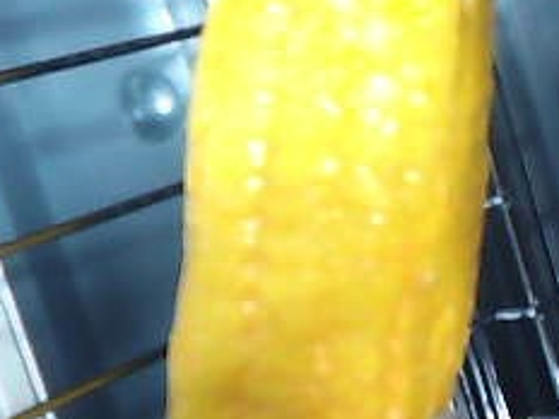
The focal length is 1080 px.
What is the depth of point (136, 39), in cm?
25.9
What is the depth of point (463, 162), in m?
0.111
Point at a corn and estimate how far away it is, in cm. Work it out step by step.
Location: (338, 162)
Edges: (177, 321), (463, 346)
Apparent size = √((463 - 177)² + (346 - 321)²) = 287 px
Actual size ≈ 3.1 cm
Distance = focal length × actual size / apparent size = 1080 × 3.1 / 287 = 11.7 cm
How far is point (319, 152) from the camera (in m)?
0.108
